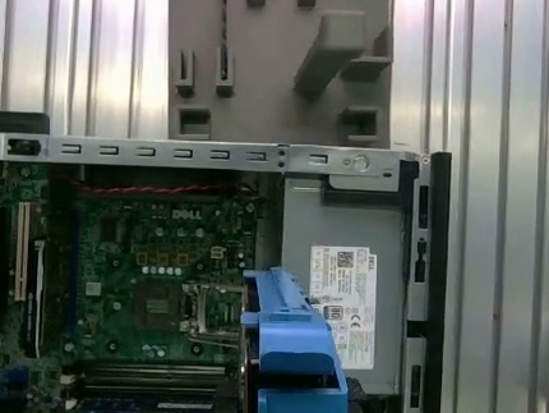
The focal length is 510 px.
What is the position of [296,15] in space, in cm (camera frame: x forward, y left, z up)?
(47.8, -2.1, 17.9)

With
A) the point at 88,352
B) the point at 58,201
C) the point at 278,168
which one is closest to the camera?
the point at 278,168

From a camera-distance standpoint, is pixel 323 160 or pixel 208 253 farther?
pixel 208 253

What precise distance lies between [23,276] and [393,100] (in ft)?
1.235

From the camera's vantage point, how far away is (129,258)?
0.450 m

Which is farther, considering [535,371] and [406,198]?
[535,371]

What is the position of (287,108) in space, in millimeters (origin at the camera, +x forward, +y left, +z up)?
(477, -12, 92)

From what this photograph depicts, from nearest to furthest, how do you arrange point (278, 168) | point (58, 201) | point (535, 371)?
point (278, 168) < point (58, 201) < point (535, 371)

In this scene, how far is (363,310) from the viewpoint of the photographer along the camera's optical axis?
326 millimetres

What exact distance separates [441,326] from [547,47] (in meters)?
0.346

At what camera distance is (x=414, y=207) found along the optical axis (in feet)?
1.049

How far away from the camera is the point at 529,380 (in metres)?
0.504

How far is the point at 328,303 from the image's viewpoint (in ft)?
1.063

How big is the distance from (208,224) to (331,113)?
0.155 meters

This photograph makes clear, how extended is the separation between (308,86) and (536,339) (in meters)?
0.332

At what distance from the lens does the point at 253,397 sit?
12.3 cm

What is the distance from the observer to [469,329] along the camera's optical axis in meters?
0.499

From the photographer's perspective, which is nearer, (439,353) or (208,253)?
(439,353)

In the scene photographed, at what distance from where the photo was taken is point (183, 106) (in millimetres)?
431

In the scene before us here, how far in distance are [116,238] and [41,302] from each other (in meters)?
0.093

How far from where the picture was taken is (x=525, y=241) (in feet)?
1.657

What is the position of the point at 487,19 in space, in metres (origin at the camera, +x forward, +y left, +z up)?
(0.506, -0.209, 0.184)

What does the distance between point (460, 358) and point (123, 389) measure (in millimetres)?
319
